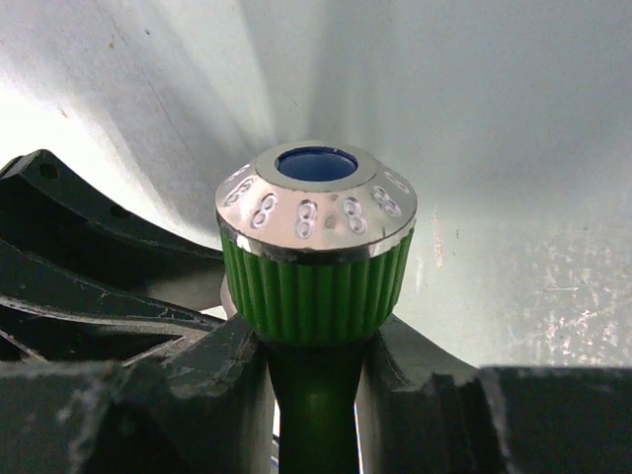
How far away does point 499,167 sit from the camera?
0.11 metres

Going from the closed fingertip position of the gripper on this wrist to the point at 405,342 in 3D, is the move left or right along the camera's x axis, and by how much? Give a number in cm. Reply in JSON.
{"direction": "right", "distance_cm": 1.9}

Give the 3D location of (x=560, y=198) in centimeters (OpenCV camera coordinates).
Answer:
(6.3, -1.0, 10.8)

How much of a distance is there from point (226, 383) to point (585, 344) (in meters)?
0.12

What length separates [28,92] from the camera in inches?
10.78

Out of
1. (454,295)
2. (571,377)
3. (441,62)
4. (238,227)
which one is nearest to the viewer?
(571,377)

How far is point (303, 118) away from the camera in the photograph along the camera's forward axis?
5.70 inches

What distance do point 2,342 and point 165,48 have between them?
124 mm

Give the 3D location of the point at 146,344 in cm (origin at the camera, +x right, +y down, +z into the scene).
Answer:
(-6.5, 4.1, 16.2)

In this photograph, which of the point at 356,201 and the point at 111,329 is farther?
the point at 111,329

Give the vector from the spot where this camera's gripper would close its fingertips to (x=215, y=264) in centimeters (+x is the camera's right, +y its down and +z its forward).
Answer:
(-4.7, -0.5, 5.1)

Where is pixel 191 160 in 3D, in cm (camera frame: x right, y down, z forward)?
(-6.0, -3.7, 20.4)

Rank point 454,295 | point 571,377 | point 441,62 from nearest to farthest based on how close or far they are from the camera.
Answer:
point 571,377 → point 441,62 → point 454,295

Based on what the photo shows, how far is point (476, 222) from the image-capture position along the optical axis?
0.13m

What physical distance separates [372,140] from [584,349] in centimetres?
9.3

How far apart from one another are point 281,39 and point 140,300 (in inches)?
4.34

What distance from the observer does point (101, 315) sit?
15.5 centimetres

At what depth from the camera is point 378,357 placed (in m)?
0.08

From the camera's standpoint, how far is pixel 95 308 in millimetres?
156

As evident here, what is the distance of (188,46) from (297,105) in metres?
0.05

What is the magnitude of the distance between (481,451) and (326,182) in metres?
0.06

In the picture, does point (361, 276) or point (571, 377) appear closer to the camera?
point (571, 377)

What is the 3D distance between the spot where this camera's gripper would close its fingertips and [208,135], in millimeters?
84

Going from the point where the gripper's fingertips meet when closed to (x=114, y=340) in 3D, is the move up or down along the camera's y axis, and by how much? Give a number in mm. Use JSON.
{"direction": "down", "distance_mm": 20}

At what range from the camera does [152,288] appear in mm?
210

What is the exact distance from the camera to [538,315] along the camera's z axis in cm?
13.5

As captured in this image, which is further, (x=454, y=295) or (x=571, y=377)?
(x=454, y=295)
